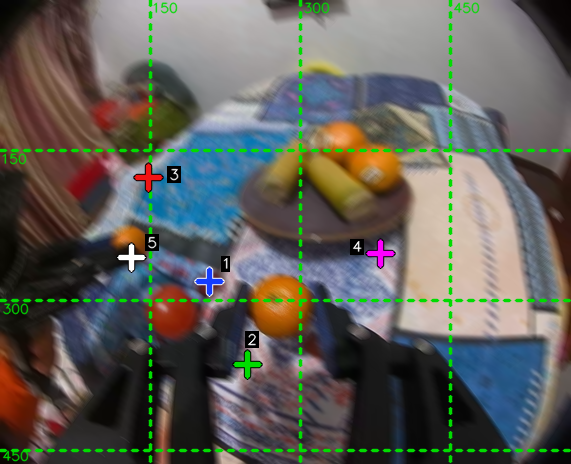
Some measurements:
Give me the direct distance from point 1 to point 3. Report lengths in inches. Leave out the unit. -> 10.2
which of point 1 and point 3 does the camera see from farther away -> point 3
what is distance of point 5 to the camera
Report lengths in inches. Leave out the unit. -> 5.9
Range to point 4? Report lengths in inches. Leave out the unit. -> 7.2
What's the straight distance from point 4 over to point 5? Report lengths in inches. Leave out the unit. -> 8.4
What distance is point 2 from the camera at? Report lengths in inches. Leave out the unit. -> 6.0
